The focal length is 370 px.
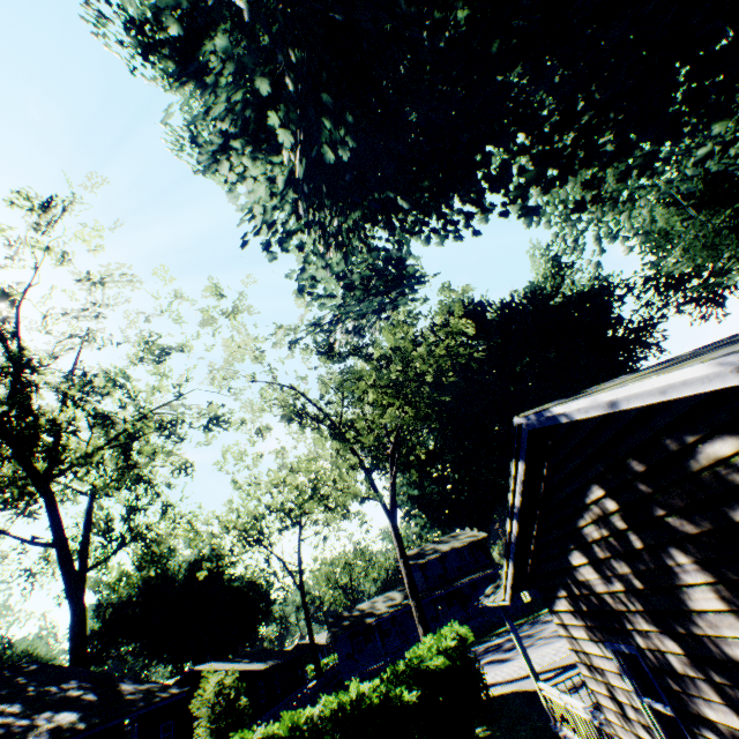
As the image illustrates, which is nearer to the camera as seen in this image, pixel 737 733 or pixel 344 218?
pixel 737 733

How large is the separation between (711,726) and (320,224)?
8480 mm

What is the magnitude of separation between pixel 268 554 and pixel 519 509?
55497 millimetres

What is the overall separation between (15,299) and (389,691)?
1731cm

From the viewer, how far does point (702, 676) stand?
432 cm

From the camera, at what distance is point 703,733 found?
463cm

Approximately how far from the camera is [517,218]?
630 centimetres

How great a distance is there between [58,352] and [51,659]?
8332 cm

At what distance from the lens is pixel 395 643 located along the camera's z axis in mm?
40531

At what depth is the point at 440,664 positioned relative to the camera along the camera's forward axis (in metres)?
11.0

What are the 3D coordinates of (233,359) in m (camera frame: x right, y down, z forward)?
(-7.02, -0.51, 19.12)

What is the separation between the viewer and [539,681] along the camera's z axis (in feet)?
36.7

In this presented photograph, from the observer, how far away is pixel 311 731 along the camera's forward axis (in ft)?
52.0

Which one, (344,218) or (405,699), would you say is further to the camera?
(405,699)

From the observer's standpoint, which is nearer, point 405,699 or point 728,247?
point 405,699

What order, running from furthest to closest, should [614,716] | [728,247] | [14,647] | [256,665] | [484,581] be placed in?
[14,647] → [484,581] → [256,665] → [728,247] → [614,716]

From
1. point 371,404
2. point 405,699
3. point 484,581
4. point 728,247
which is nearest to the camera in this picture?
point 405,699

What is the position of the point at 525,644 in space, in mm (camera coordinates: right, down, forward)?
(9865, 17363, 23297)

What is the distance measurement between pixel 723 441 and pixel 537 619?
35.3 meters

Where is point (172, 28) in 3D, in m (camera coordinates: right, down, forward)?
(-1.67, -2.89, 3.13)

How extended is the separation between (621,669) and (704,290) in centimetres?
2600

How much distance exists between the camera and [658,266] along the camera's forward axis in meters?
28.2

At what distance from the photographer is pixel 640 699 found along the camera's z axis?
5785 millimetres
